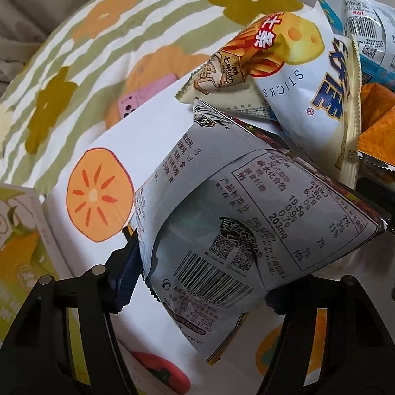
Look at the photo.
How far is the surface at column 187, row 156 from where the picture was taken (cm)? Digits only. 8.3
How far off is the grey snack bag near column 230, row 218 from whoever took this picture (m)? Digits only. 0.075
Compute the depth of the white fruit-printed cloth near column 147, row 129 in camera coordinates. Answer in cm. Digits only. 15.4
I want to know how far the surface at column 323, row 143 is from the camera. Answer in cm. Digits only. 8.4
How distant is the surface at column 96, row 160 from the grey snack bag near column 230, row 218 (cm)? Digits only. 14.3
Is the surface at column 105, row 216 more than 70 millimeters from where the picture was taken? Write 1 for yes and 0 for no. 1
